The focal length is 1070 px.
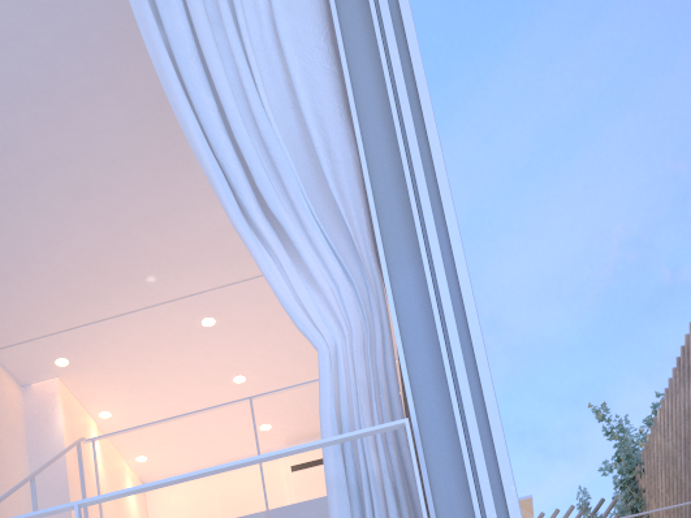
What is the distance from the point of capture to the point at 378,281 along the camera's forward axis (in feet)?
7.81

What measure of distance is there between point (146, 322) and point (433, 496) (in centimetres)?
292

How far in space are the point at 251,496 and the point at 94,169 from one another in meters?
2.11

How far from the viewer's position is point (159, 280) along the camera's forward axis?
4582 mm

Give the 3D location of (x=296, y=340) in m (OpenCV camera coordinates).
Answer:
(-0.22, 0.34, 5.04)

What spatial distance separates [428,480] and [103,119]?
2314 millimetres

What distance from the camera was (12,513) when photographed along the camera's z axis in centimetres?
436

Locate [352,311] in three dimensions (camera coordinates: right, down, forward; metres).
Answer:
(0.01, 0.10, 2.35)

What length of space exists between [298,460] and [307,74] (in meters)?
3.25

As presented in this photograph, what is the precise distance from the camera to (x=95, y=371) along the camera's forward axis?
16.3ft

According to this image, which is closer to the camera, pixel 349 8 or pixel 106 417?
pixel 349 8

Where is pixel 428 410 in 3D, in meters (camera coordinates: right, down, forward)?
(0.16, 0.27, 2.13)

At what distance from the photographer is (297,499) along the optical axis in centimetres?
554

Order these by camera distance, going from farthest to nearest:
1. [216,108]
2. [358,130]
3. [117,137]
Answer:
1. [117,137]
2. [216,108]
3. [358,130]

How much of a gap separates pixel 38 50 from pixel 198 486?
2.62 meters

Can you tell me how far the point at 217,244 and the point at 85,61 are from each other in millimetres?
919

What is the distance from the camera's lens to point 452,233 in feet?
7.43

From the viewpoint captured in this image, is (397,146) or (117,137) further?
(117,137)

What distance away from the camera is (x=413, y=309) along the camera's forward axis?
227 centimetres

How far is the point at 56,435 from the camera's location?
4.77m

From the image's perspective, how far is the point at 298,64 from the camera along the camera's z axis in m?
2.72

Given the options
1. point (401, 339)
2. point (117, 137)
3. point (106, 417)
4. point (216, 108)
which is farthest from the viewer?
point (106, 417)
